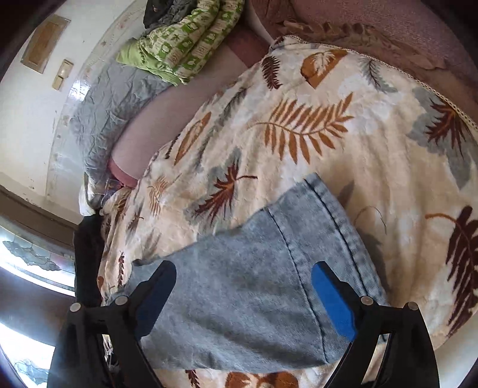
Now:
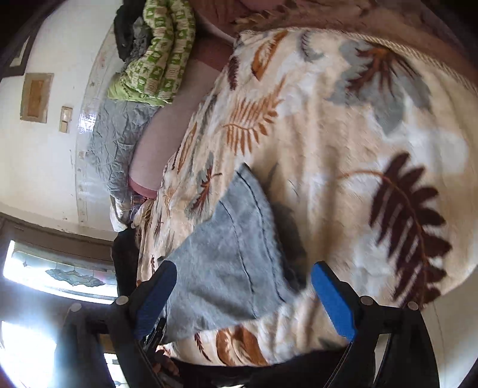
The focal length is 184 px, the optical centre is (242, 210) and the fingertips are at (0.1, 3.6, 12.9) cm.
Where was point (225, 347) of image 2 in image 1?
[241, 387]
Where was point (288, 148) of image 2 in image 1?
[368, 171]
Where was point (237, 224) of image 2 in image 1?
[295, 247]
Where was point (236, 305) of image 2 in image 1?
[288, 348]
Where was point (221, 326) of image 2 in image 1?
[254, 371]
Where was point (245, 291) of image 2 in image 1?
[308, 332]
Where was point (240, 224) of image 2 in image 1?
[303, 249]
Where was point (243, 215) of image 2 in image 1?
[309, 238]
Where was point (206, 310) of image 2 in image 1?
[228, 350]
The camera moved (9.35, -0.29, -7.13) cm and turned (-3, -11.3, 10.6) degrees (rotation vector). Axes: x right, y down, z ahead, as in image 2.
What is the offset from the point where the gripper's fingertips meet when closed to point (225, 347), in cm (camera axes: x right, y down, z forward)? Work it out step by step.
In image 1: (241, 387)
Lens distortion: too large to triangulate
Estimated depth: about 22.3 cm
Right of the camera: about -2.5 cm
Down from the camera: about 20.8 cm
Offset = (right, down, depth) - fingertips = (-2.5, 20.8, 22.3) - (0.1, 3.6, 12.9) = (-2.6, 17.2, 9.4) cm
Would closing now pinch that exact spot? no
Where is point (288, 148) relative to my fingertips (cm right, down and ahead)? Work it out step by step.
In image 1: (368, 171)
Lens distortion: too large to triangulate
Estimated depth: about 19.3 cm
Right of the camera: about 5.1 cm
Down from the camera: about -6.9 cm
Offset = (right, down, depth) - fingertips = (5.1, -6.9, 19.3) - (0.1, 3.6, 12.9) = (5.0, -10.5, 6.4) cm
Would closing now pinch that exact spot? no
